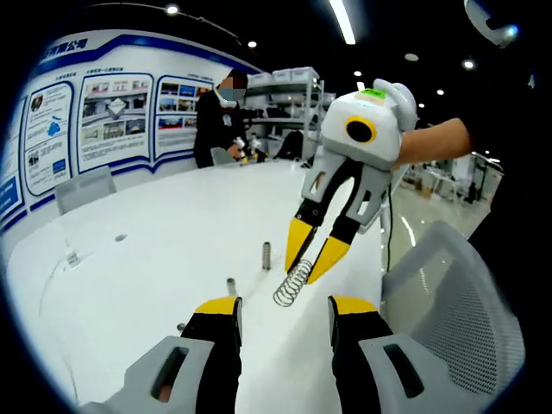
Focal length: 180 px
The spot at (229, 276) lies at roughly 30.7 centimeters from the camera.
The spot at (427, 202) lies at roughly 315.4 centimeters from the camera.
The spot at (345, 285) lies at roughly 30.2 centimeters from the camera.
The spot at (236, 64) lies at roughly 236.8 centimeters from the camera.
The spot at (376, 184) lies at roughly 15.6 centimeters from the camera.
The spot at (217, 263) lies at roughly 33.5 centimeters from the camera.
